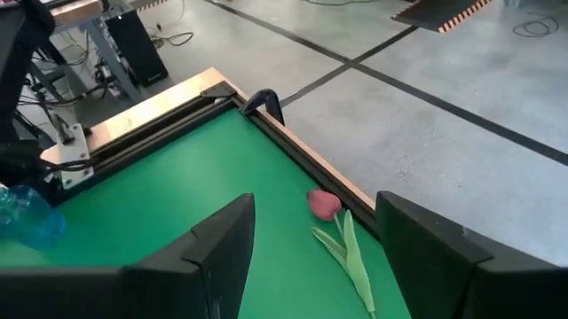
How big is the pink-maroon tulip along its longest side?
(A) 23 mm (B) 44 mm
(B)
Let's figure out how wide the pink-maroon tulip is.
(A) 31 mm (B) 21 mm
(A)
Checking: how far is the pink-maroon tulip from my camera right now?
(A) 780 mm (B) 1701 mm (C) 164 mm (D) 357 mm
(D)
